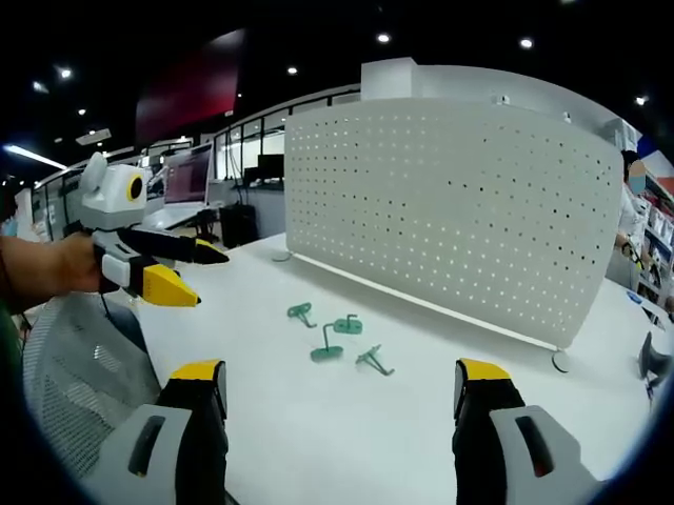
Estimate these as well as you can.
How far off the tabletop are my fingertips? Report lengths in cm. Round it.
The tips are 13 centimetres up.
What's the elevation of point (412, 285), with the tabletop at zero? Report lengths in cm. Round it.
Its height is 3 centimetres.
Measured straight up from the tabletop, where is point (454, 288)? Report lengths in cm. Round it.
Its height is 5 centimetres.
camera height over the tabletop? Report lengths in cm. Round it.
It's 24 centimetres up.
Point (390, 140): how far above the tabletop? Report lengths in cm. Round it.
It's 29 centimetres up.
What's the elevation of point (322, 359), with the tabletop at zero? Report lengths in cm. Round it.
It's 0 centimetres up.
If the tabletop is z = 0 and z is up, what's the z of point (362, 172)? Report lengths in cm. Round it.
It's 23 centimetres up.
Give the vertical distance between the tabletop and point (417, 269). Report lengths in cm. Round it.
It's 7 centimetres up.
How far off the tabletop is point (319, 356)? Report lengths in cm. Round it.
It's 0 centimetres up.
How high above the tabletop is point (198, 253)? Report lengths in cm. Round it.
Its height is 15 centimetres.
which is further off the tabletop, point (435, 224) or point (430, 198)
Point (430, 198) is higher.
